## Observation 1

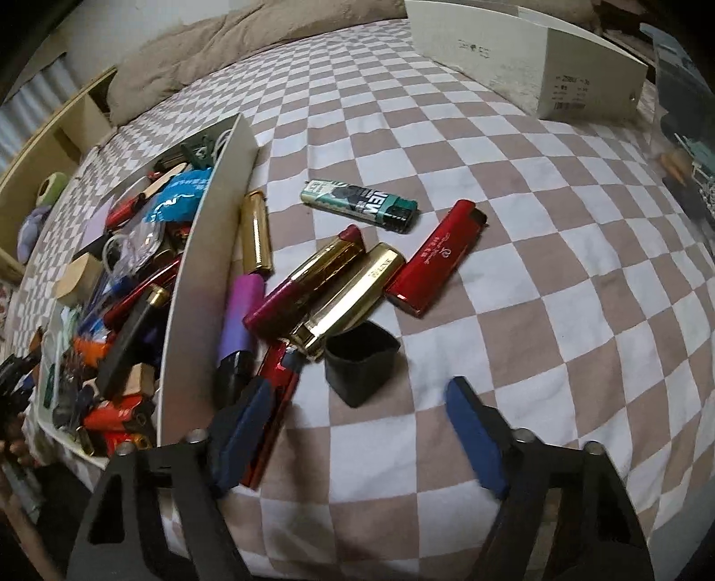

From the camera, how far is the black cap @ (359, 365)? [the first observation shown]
104 mm
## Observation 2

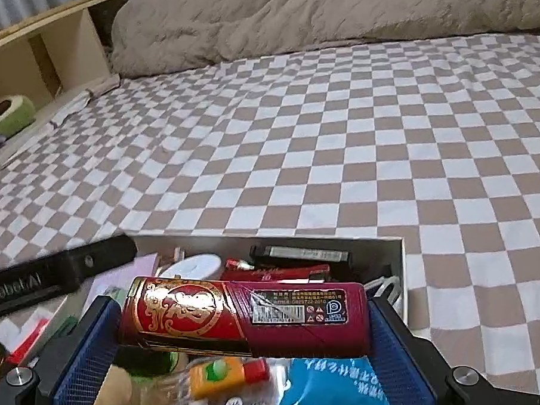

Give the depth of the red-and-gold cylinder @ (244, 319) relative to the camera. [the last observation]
104 mm
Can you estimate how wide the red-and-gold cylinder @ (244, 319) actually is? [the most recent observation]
22 mm
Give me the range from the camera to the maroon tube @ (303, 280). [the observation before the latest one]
141 mm
